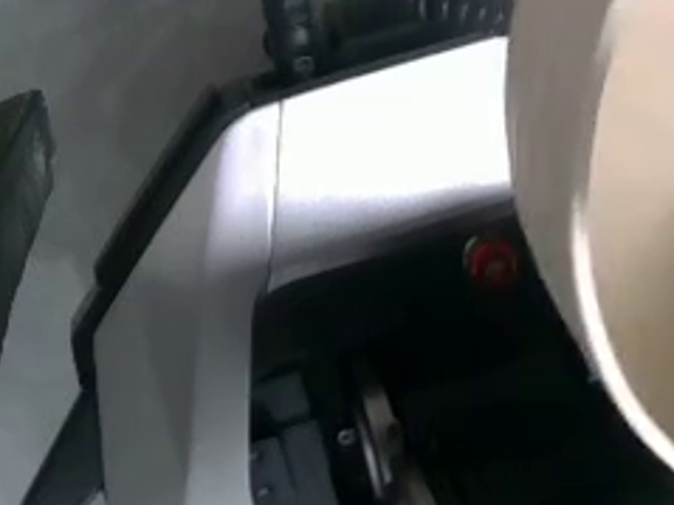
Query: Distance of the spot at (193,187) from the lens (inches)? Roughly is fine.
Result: 18
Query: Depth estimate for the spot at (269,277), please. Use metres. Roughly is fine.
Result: 0.48
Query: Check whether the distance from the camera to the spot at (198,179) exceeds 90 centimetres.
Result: no
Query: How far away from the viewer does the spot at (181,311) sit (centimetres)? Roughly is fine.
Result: 48
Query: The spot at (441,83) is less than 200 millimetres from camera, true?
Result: no
